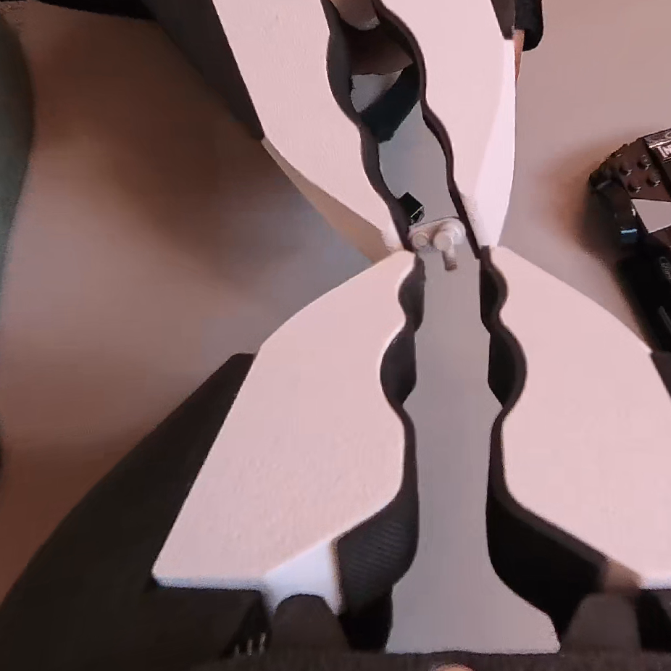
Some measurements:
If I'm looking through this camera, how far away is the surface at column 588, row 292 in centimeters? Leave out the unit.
22

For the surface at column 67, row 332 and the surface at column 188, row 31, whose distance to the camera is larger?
surface at column 67, row 332

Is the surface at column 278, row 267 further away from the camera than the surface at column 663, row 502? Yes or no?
Yes.

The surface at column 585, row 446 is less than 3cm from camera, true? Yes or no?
No.

